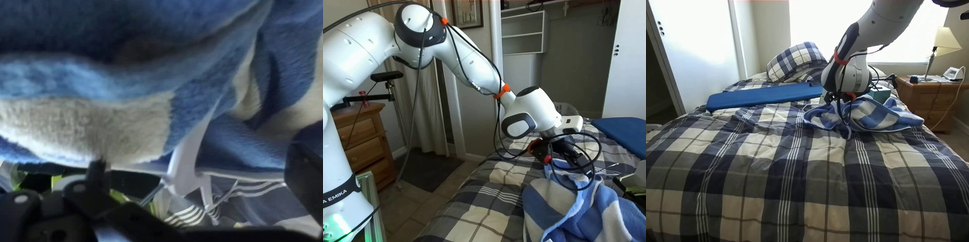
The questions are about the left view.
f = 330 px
### please estimate depth for the spot at pixel (76, 157)
(A) 8.2 centimetres (B) 4.9 centimetres (C) 13.5 centimetres (D) 22.2 centimetres
C

### What is the direct line distance between the spot at pixel (76, 157) and the spot at pixel (74, 125)?
1.5 centimetres.

### Is the spot at pixel (34, 210) farther from the camera than the spot at pixel (139, 155), or is it the other way around?
(A) the spot at pixel (139, 155) (B) the spot at pixel (34, 210)
A

### how much behind the spot at pixel (92, 175) is the spot at pixel (257, 209)
(A) 32.5 centimetres (B) 9.1 centimetres (C) 13.9 centimetres (D) 21.2 centimetres
A

### What distance is the spot at pixel (74, 125) from the camera at?
(A) 12.8 centimetres (B) 8.4 centimetres
A

